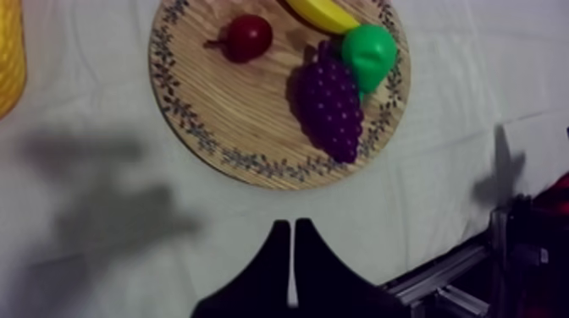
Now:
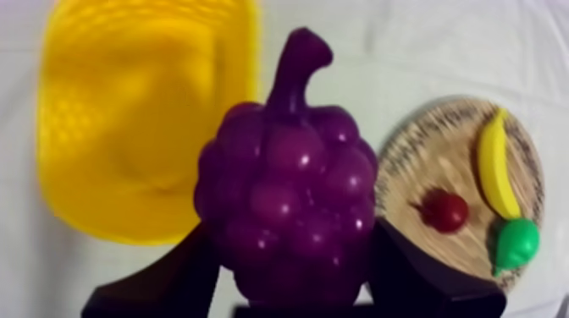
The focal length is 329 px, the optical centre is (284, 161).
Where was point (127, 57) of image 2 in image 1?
out of view
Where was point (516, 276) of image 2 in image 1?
[398, 101]
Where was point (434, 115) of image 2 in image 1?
out of view
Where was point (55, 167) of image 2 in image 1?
out of view
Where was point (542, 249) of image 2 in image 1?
[425, 70]
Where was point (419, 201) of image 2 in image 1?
[214, 39]
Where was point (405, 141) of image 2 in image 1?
out of view
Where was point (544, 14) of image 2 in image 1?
out of view
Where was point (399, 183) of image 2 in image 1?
[183, 28]
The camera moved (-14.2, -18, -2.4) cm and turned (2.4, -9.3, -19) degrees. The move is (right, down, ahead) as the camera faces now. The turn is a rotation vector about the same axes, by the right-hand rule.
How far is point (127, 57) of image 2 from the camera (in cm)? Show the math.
Same point in image 1: out of view, so can't triangulate
Estimated depth: about 32.6 cm
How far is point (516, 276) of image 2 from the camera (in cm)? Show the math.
Same point in image 1: (398, 101)
Lens distortion: too large to triangulate
Estimated depth: about 39.8 cm
